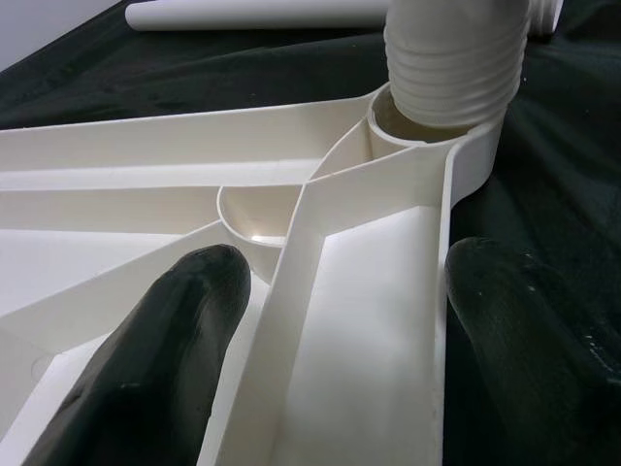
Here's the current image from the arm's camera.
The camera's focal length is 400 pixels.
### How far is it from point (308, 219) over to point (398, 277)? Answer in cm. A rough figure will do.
4 cm

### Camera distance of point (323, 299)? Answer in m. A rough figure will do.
0.16 m

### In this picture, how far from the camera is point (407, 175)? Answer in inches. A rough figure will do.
6 in

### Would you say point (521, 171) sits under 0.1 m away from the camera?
no

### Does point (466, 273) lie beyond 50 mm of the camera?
yes

